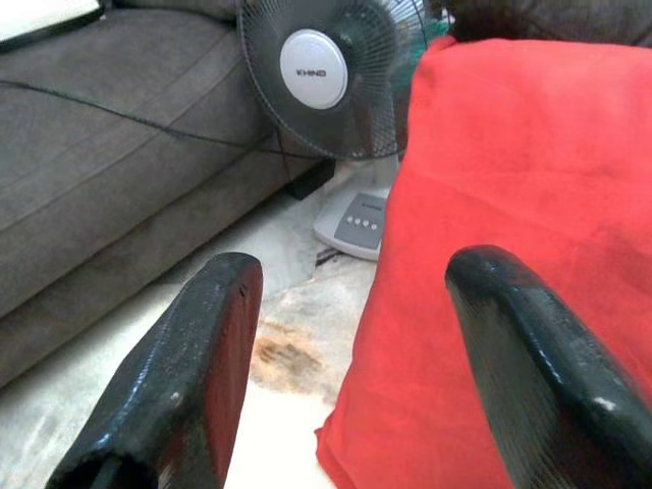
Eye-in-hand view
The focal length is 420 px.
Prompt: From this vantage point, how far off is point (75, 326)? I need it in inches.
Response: approximately 28.0 inches

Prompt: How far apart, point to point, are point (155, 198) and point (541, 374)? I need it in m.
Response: approximately 0.694 metres

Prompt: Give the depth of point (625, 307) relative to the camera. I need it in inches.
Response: approximately 9.8 inches

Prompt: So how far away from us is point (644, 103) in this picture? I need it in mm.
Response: approximately 251 millimetres

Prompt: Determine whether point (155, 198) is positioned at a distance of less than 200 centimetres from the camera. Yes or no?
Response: yes

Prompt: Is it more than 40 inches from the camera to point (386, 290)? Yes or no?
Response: no

